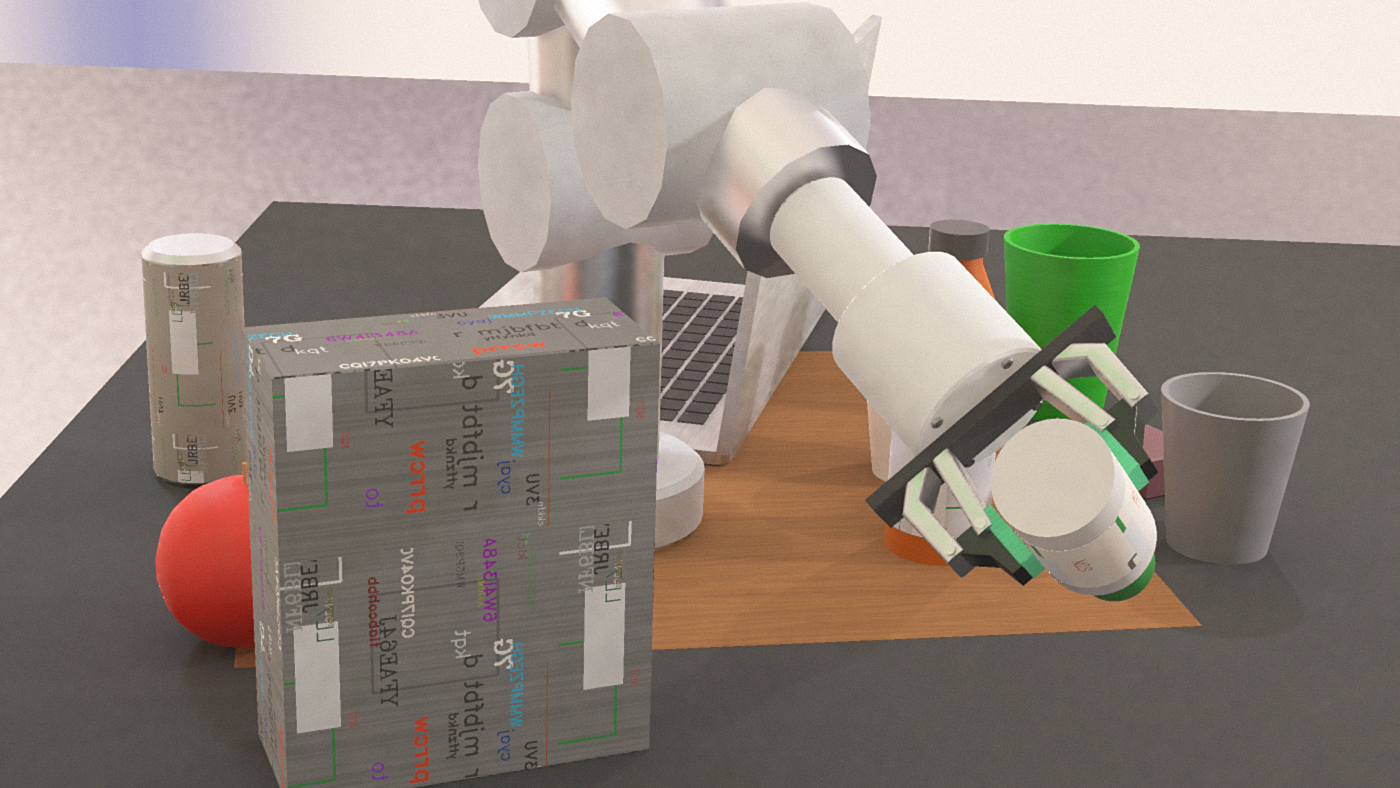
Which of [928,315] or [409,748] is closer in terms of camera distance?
[928,315]

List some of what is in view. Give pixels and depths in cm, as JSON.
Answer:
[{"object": "box", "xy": [451, 541], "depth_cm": 83.7}, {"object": "bottle", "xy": [1076, 509], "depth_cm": 71.6}]

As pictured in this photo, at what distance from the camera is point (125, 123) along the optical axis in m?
5.01

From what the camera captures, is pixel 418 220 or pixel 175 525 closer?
pixel 175 525

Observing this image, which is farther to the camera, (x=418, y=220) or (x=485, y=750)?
(x=418, y=220)

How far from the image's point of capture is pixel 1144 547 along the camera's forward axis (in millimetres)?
757

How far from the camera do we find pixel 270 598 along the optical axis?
840 mm

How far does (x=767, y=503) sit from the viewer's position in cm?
117.1

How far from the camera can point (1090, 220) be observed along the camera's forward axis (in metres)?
4.43

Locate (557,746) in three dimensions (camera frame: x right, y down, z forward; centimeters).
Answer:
(-6.0, 14.9, 88.6)

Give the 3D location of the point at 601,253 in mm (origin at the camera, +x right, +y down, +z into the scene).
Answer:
(-50, -71, 1059)

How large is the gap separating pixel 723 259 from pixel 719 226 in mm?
779

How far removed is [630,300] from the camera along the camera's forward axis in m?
1.07

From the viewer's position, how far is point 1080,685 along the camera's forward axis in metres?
0.97

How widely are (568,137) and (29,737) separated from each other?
14.76 inches

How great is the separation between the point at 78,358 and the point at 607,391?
2718 millimetres

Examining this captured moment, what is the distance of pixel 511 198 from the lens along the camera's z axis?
1.06m

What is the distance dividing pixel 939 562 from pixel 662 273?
209mm
